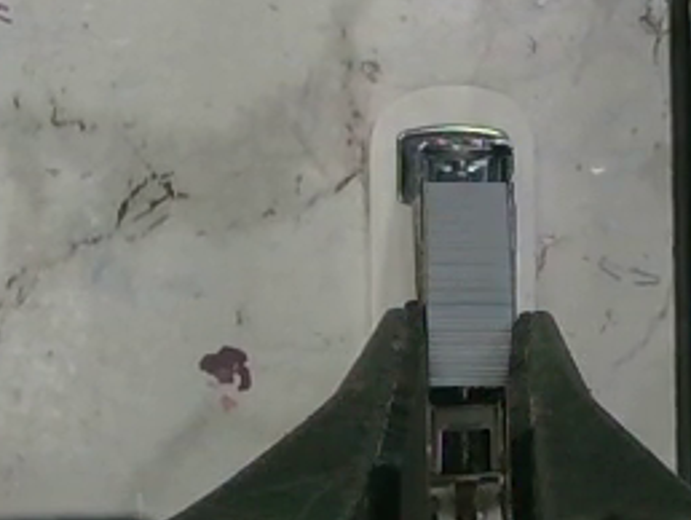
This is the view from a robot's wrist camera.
**Estimate how far from the lens the spot at pixel (68, 438) is. Report lengths in cm.**
20.2 centimetres.

**Point to the thin silvery staple strip.**
(459, 261)

**Compute the depth of the spot at pixel (121, 205) in camera coordinates. Report lengths in cm.**
19.8 centimetres.

